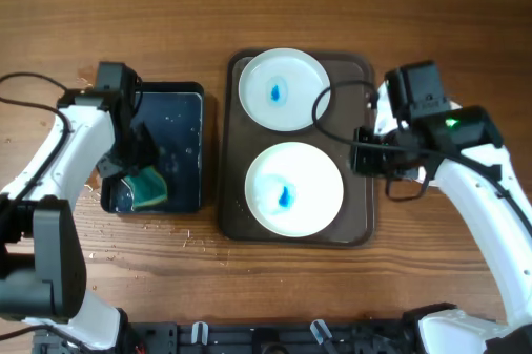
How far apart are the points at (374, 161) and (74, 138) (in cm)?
40.5
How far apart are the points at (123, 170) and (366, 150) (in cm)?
38.5
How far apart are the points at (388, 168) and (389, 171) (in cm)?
1.2
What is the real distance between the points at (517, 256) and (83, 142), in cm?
45.8
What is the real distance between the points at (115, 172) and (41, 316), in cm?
34.4
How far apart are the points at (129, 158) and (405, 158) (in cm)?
41.3
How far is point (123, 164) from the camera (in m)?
0.773
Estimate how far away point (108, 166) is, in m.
0.786
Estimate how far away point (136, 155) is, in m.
0.774
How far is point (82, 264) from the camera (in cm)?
49.7
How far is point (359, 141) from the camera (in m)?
0.685
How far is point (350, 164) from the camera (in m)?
0.774
